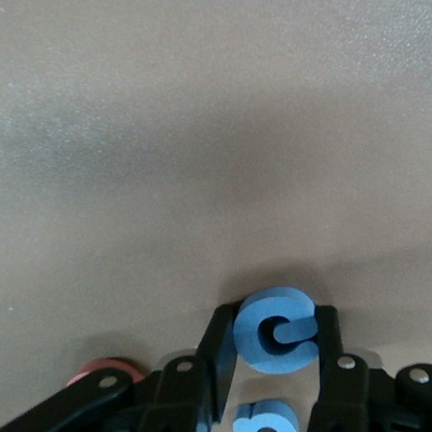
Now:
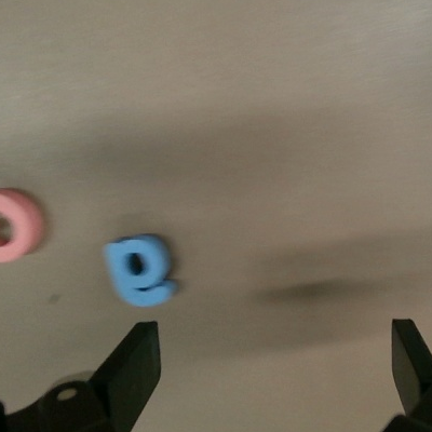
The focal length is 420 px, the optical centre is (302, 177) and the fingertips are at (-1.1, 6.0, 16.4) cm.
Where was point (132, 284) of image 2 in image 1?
out of view
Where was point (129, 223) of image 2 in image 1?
[252, 388]
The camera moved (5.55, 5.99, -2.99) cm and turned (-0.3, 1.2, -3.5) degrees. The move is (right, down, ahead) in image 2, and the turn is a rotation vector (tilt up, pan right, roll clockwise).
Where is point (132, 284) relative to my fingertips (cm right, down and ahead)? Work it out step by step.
Match in image 1: out of view, so can't triangulate
Depth ~ 19.0 cm
Right of the camera = (x - centre x) * depth / focal length = (132 - 302) * 19.0 / 420 = -7.7 cm
Down from the camera = (y - centre y) * depth / focal length = (284 - 177) * 19.0 / 420 = 4.8 cm
Offset = (right, down, depth) - fingertips = (-7.7, 4.8, 19.0) - (-1.1, 6.0, 16.4) = (-6.6, -1.2, 2.6) cm
Between the fingers? no
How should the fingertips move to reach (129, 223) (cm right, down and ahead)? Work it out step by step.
Match in image 1: (252, 388)
Lens distortion: small
With the camera's turn undone = (252, 388) rotated by (0.3, -1.2, 3.5) degrees = (230, 382)
Parallax in y = 382 - 223 = 159 px
Pixels from centre = 382 - 177 = 205 px
Depth = (focal length * move down - pixels from centre * move ahead) / parallax = (420 * 5.99 - 205 * (-2.99)) / 159 = (2515.8 - (-612.95)) / 159 = 3128.75 / 159 = 19.7 cm
Right of the camera = (x - centre x) * depth / focal length = (129 - 302) * 19.7 / 420 = -8.1 cm
Down from the camera = (y - centre y) * depth / focal length = (223 - 177) * 19.7 / 420 = 2.2 cm
Offset = (right, down, depth) - fingertips = (-8.1, 2.2, 19.7) - (-1.1, 6.0, 16.4) = (-7.0, -3.8, 3.3) cm
Between the fingers? no
